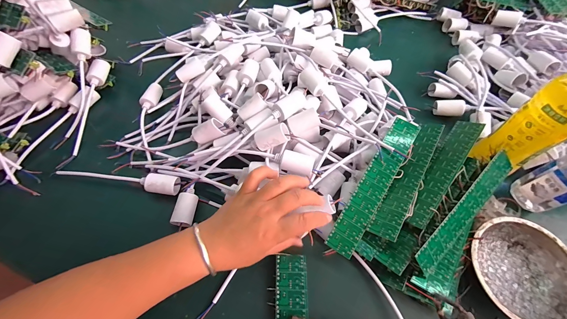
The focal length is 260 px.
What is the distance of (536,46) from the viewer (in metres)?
0.498

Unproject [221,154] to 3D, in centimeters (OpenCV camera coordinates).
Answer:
(-8.8, -0.7, 36.1)

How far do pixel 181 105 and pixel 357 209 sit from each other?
0.333m

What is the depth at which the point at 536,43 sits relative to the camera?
1.634 ft

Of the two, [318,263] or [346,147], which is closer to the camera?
[318,263]

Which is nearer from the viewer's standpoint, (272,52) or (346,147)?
(346,147)

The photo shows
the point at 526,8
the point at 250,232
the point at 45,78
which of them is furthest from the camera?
the point at 526,8

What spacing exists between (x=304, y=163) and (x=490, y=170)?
0.806 feet

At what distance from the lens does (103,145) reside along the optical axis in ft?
1.396

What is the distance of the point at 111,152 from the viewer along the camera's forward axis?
428mm

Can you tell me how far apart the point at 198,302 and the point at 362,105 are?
14.85 inches

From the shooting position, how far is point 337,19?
0.587 m

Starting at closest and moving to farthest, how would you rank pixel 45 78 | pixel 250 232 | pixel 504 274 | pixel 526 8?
pixel 250 232 → pixel 504 274 → pixel 45 78 → pixel 526 8

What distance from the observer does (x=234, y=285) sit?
330 millimetres

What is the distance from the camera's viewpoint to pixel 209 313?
316 mm

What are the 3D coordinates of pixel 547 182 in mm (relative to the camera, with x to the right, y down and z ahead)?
(355, 31, 343)

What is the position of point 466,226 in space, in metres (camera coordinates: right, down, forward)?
(0.231, 0.085, 0.323)

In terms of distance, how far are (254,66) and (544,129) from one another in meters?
0.411

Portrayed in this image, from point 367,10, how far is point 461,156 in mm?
424

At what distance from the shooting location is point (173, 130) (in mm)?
432

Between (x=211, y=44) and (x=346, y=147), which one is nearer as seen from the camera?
(x=346, y=147)

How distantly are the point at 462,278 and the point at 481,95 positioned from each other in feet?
1.011

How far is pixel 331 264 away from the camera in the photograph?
348 millimetres
